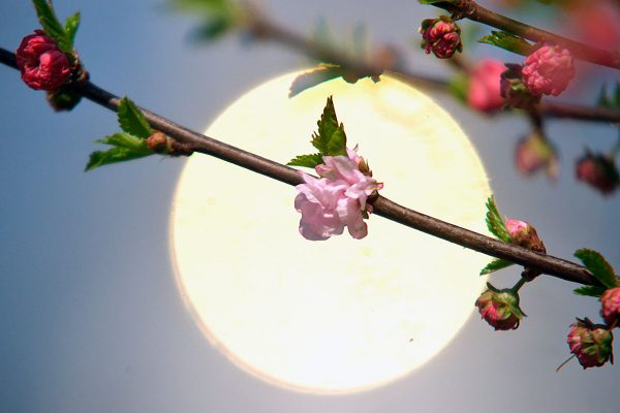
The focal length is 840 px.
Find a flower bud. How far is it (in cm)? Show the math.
Position in the image: (42, 62)
Endpoints: (26, 36), (57, 89)
Span in pixels = sqrt((57 - 26)^2 + (89 - 36)^2) = 61 px
Physical span: about 1.7 cm
Depth = focal length * physical span / span in pixels = 840 * 1.7 / 61 = 23.4 cm
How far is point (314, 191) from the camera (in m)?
0.223
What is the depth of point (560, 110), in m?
0.256
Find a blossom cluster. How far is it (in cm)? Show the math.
Position in the image: (336, 198)
Endpoints: (310, 239), (361, 158)
Span in pixels = sqrt((361 - 310)^2 + (239 - 158)^2) = 96 px
Physical span: about 2.5 cm
Depth = focal length * physical span / span in pixels = 840 * 2.5 / 96 = 21.9 cm
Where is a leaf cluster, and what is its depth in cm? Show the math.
Position in the image: (124, 138)
Endpoints: (90, 169), (142, 113)
Span in pixels = sqrt((142 - 90)^2 + (169 - 113)^2) = 76 px
Physical span: about 2.1 cm
Depth = focal length * physical span / span in pixels = 840 * 2.1 / 76 = 23.2 cm
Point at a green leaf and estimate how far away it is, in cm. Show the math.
Position in the image: (119, 150)
Endpoints: (89, 159), (146, 143)
Span in pixels = sqrt((146 - 89)^2 + (159 - 143)^2) = 59 px
Physical span: about 1.6 cm
Depth = focal length * physical span / span in pixels = 840 * 1.6 / 59 = 22.8 cm
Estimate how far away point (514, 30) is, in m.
0.229
